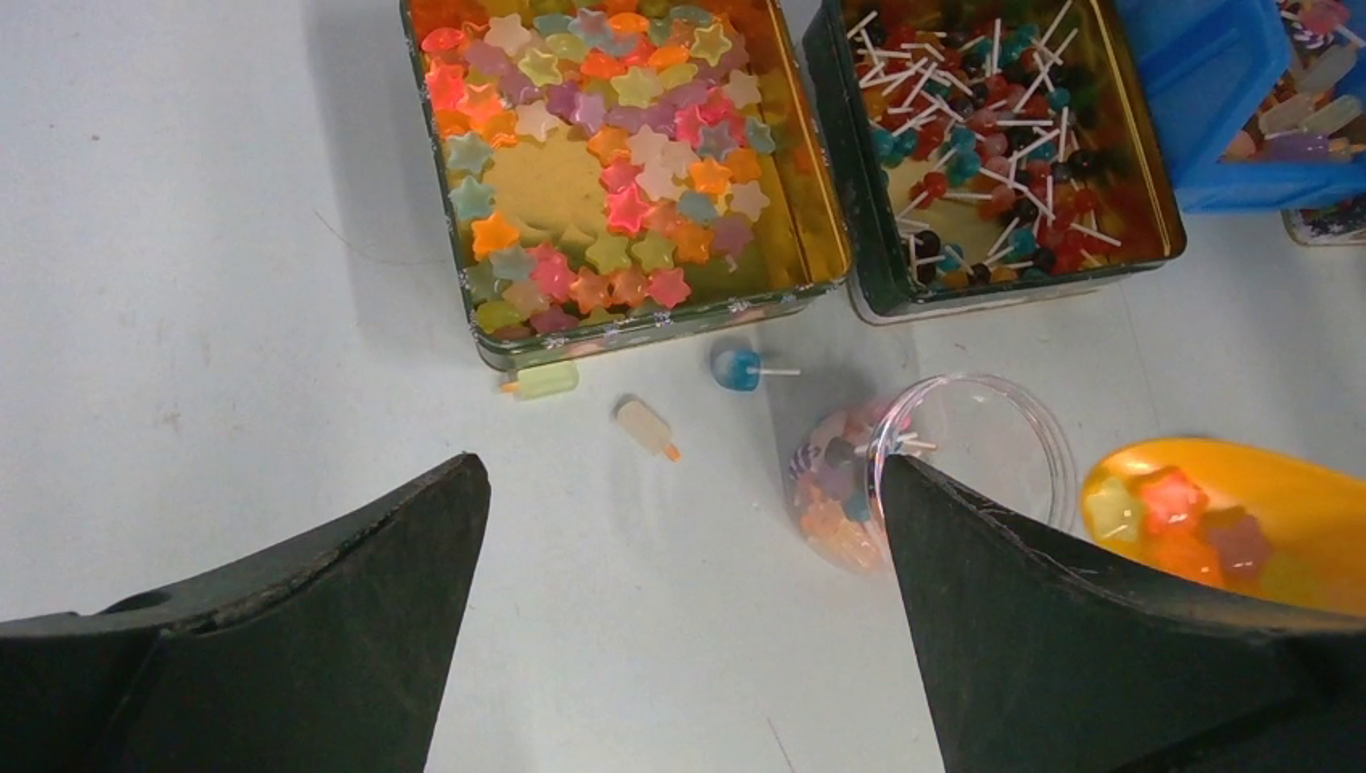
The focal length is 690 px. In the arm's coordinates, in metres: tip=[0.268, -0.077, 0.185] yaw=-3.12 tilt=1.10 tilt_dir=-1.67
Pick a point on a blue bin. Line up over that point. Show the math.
Blue bin: pixel (1212, 49)
Spot straight below the gripper: (598, 503)
Offset right in the picture ≈ 0.289 m
Offset up in the picture ≈ 0.217 m
Picture right, in the arm's axes = (cos(yaw), sin(yaw)) = (cos(-3.12), sin(-3.12)) = (-1.000, -0.022)
Picture up, in the arm's axes = (-sin(yaw), cos(yaw)) = (0.022, -1.000)
Move = offset right × picture right + offset up × picture up = 0.289 × (-1.000, -0.022) + 0.217 × (0.022, -1.000) = (-0.284, -0.223) m
New position = tip + move = (0.268, -0.077) + (-0.284, -0.223) = (-0.016, -0.300) m
Distance to move = √((-0.284)² + (-0.223)²) = 0.361 m
Lined up before moving (within 0.02 m)? 0.361 ≥ 0.02, so no
